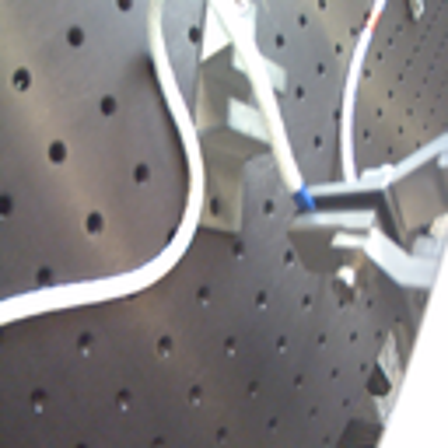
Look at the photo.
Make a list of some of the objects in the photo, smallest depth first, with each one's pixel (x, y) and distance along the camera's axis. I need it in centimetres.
- white cable: [82, 292]; 12.4 cm
- metal bracket: [229, 127]; 13.6 cm
- white cable: [348, 155]; 20.8 cm

